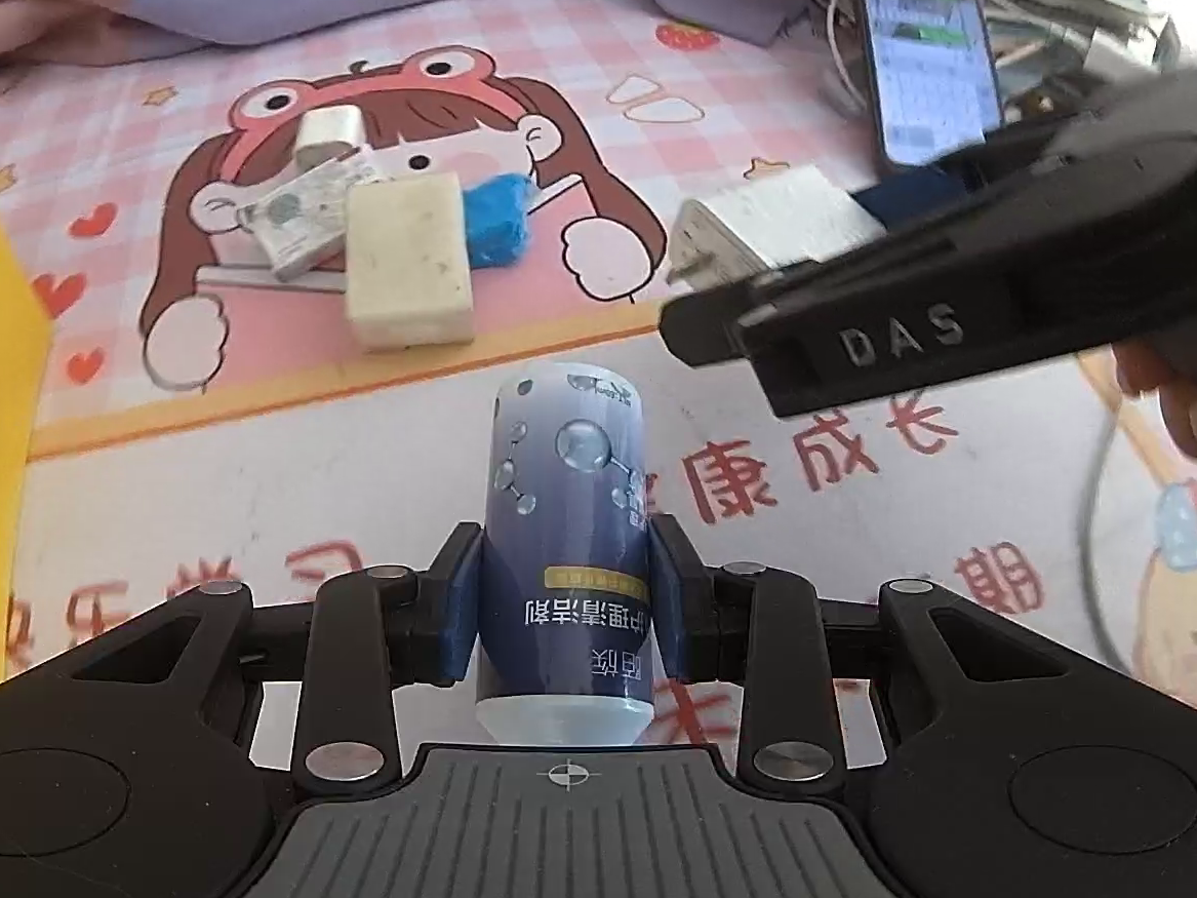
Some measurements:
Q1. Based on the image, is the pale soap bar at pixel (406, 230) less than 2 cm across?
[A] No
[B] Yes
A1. A

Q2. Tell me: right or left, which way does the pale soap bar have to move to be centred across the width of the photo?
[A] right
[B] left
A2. A

